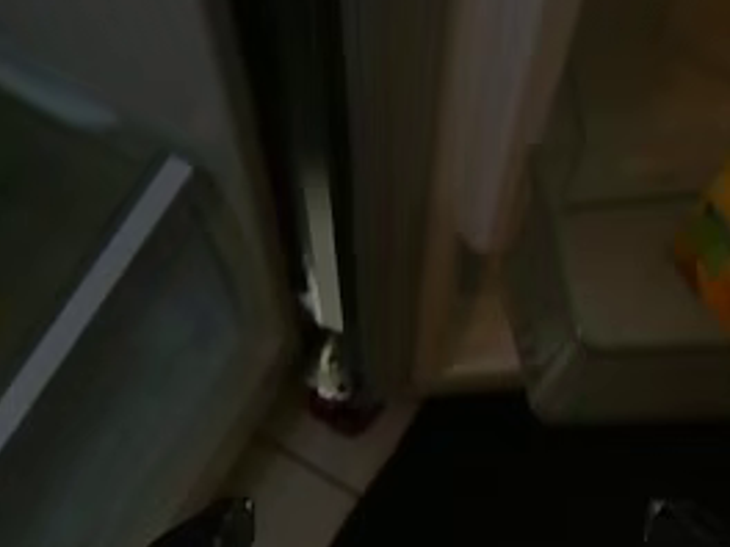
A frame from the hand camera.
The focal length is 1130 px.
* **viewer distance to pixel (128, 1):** 34 cm
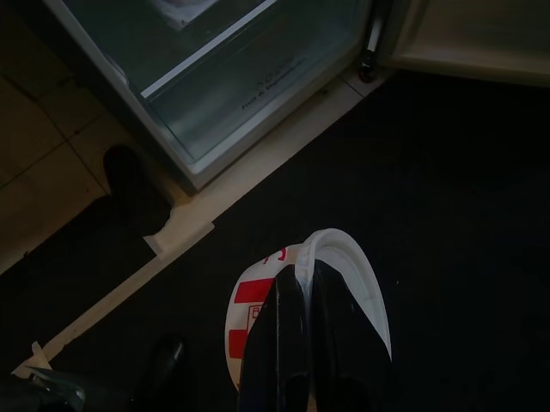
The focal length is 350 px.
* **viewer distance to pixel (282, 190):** 61 cm
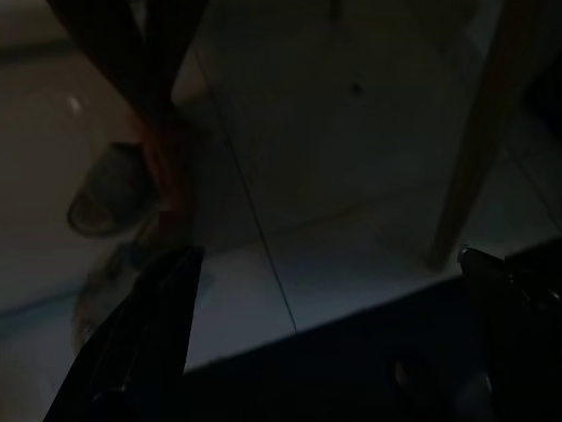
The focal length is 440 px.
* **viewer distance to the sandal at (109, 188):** 67 cm
